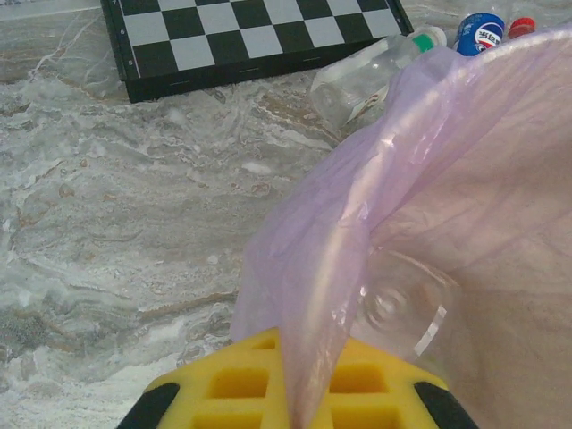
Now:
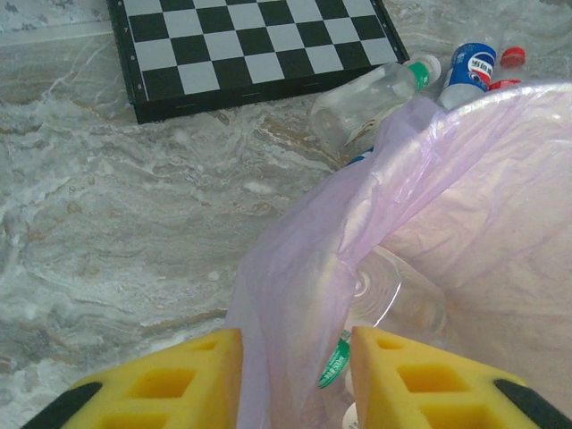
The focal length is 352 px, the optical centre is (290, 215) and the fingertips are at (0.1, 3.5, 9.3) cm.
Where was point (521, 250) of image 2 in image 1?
[535, 226]
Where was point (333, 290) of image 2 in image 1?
[343, 264]
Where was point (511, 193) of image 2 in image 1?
[529, 162]
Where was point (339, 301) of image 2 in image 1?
[351, 276]
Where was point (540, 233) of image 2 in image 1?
[557, 207]
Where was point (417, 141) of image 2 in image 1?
[436, 91]
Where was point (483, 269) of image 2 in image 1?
[494, 247]
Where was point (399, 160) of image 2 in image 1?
[416, 111]
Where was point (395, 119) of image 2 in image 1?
[407, 71]
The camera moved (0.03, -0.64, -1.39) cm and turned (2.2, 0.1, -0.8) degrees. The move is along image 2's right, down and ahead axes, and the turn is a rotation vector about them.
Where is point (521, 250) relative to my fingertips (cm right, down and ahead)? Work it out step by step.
In image 1: (535, 226)
Lens distortion: small, but the point shifts too little to triangulate reliably
Depth ≈ 23.2 cm
Right of the camera ≈ 15.4 cm
Down from the camera ≈ 2.4 cm
From the fingertips = (right, down, depth) − fingertips = (15.4, 2.4, 23.2) − (0.1, 3.5, 9.3) = (15.3, -1.1, 13.9) cm
Would the fingertips close on that exact spot? no
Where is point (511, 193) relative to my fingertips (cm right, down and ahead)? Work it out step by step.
In image 1: (529, 162)
Lens distortion: small
Corrected for the turn = (529, 162) rotated by (-2.2, -0.1, 0.8) degrees = (528, 179)
Disparity in x = 528 − 511 = 17 px
Pixels from centre = 528 − 290 = 238 px
Depth = (focal length × move right − pixels from centre × move ahead) ÷ disparity = (352 × 0.03 − 238 × (-1.39)) ÷ 17 = (10.56 − (-330.82)) ÷ 17 = 341.38 ÷ 17 = 20.1 cm
Right of the camera ≈ 12.8 cm
Down from the camera ≈ -1.2 cm
From the fingertips = (right, down, depth) − fingertips = (12.8, -1.2, 20.1) − (0.1, 3.5, 9.3) = (12.7, -4.7, 10.8) cm
Would the fingertips close on that exact spot? no
